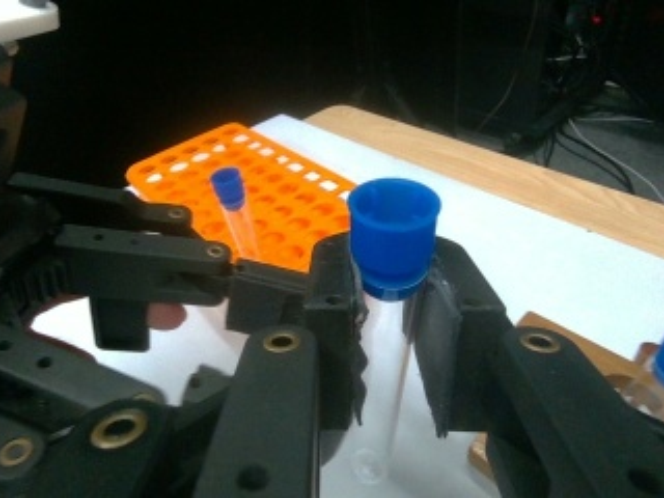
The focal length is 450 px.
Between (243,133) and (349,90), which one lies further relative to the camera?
(349,90)

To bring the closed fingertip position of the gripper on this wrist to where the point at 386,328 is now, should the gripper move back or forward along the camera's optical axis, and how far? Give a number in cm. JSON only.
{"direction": "back", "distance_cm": 2.8}

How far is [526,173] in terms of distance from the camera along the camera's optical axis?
0.449 metres

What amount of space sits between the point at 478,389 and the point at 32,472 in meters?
0.081

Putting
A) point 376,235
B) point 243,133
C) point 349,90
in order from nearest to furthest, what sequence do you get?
point 376,235, point 243,133, point 349,90

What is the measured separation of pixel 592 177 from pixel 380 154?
1305mm

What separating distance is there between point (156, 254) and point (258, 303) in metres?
0.034

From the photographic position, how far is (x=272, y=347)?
70 mm

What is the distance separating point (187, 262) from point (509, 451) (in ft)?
0.330

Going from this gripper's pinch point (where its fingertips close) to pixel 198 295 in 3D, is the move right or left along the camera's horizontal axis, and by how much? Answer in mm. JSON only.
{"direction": "left", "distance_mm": 53}

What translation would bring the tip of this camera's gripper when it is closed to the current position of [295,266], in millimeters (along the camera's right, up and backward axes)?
(-33, -5, -172)

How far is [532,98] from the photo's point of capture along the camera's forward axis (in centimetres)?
146.4

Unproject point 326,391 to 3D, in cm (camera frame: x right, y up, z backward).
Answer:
(-0.1, -2.5, -7.9)

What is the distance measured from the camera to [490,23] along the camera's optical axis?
1333 millimetres

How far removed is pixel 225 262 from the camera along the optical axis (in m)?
0.135

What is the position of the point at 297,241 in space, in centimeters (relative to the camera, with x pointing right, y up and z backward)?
(-2.3, 0.5, -30.4)

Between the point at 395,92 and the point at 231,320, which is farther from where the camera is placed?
the point at 395,92

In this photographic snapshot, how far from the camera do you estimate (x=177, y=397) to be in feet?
0.909

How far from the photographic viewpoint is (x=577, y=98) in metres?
1.703

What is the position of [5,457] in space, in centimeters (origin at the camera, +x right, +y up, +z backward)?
(-6.0, -3.8, -8.3)

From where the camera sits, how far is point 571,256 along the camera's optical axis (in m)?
0.324

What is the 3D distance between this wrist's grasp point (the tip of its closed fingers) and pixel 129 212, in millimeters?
80

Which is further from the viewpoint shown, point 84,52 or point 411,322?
point 84,52

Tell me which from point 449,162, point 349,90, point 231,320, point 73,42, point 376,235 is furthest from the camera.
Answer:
point 349,90

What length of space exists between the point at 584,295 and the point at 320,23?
4.431 ft

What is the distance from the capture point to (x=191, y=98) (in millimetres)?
1166

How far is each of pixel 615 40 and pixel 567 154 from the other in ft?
1.771
